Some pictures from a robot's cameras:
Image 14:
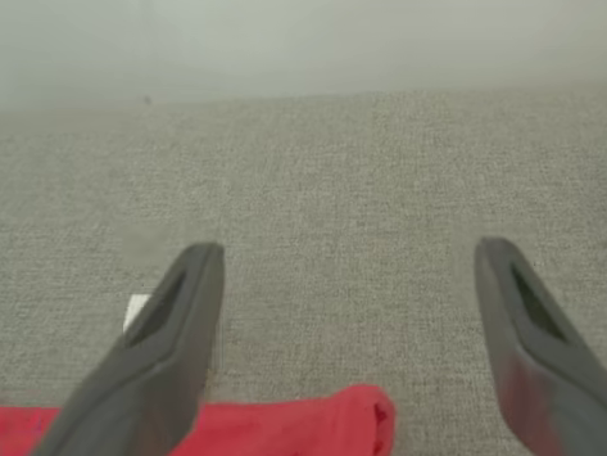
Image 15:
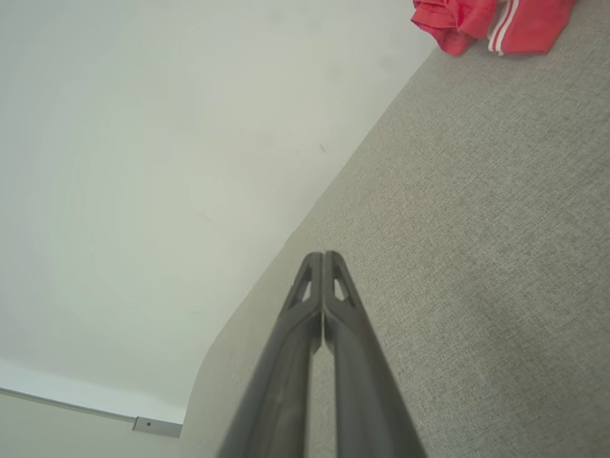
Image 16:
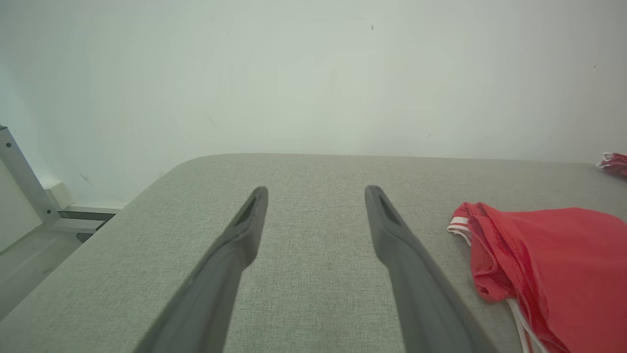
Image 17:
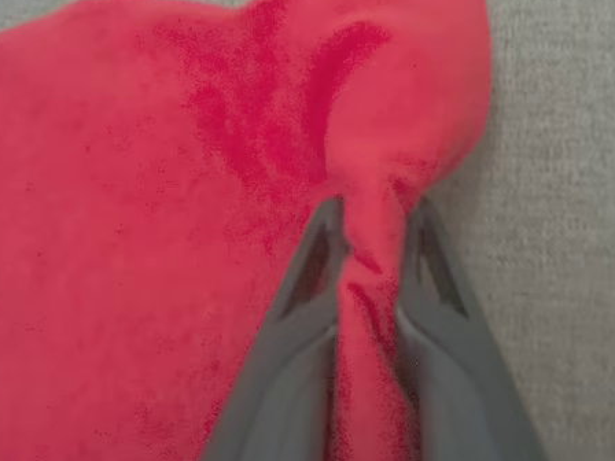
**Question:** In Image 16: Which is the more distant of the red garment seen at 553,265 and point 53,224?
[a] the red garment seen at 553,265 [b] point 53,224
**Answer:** [b]

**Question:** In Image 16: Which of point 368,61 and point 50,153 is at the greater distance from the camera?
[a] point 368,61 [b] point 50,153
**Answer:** [b]

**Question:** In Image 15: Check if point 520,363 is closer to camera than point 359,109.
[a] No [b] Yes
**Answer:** [b]

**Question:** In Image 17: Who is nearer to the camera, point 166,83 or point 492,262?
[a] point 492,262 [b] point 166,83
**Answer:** [a]

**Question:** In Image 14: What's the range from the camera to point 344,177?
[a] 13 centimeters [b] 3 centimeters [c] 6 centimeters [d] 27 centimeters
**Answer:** [d]

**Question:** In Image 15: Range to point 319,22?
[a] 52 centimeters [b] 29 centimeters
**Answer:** [a]

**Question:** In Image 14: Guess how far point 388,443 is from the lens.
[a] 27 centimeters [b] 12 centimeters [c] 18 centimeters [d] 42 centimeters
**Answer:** [c]

